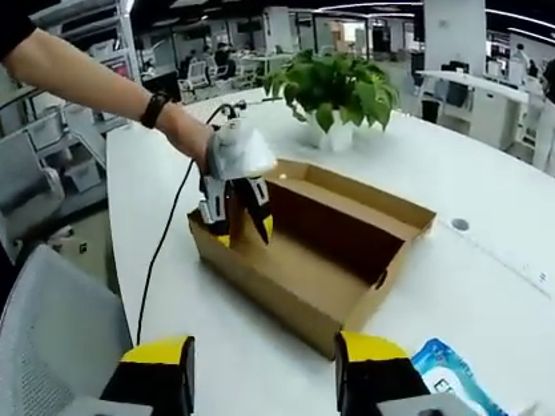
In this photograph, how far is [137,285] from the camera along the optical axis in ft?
1.378

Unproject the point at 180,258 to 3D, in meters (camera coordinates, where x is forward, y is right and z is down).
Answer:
(0.471, -0.172, 0.090)

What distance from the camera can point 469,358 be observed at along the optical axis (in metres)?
0.260

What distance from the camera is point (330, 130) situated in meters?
0.767

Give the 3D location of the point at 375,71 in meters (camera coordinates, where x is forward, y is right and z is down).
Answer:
(0.661, 0.268, -0.370)

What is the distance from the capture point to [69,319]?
0.880ft

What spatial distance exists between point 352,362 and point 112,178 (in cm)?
93.5

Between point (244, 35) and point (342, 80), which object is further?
point (244, 35)

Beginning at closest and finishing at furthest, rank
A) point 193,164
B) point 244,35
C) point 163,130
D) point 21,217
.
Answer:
1. point 163,130
2. point 193,164
3. point 21,217
4. point 244,35

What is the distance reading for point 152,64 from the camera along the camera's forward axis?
5206mm

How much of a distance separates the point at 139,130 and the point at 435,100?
4244mm

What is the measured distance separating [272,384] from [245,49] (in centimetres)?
700.4

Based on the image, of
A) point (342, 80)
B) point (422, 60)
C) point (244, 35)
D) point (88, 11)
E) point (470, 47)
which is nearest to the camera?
point (342, 80)

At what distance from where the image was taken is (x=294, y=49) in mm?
6069

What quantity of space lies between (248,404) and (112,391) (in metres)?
0.257

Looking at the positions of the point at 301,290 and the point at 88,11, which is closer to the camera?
the point at 301,290

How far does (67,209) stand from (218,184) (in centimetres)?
234.3

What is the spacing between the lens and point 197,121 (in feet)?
1.240

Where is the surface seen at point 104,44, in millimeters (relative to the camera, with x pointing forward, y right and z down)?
(2606, -2152, -2104)

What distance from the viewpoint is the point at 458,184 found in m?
0.603

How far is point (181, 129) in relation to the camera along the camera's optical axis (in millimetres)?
367

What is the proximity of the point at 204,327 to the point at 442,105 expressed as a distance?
15.157 feet

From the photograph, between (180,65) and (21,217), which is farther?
(180,65)
